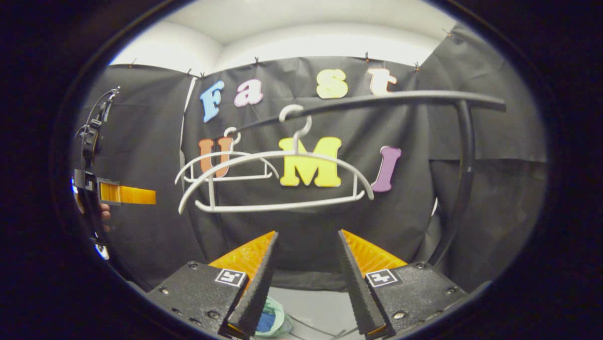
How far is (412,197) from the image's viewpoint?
64.1cm

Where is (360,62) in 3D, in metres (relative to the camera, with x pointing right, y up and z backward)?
(0.293, 0.627, -0.627)

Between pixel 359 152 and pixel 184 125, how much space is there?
0.971m

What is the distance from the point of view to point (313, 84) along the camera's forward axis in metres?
0.681

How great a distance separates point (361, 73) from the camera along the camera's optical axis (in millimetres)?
641

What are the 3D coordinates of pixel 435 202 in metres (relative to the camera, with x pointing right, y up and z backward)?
(0.650, -0.162, -0.582)

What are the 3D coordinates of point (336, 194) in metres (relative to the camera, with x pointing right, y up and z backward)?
(0.156, -0.124, -0.718)

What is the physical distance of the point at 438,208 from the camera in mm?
537

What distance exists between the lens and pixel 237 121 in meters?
0.751

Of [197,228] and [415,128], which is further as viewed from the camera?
[197,228]

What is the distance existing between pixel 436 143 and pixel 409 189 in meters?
0.283

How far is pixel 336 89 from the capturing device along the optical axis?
2.212ft

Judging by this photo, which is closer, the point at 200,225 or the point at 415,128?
the point at 415,128

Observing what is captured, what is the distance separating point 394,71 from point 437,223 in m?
0.888

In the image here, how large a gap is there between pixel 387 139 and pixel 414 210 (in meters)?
0.415

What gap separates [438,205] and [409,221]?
7.13 inches

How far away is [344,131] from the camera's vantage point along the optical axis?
0.675 meters

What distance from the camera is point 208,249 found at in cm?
80.7

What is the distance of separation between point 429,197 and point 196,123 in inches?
51.78

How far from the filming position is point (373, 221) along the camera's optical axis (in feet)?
2.213
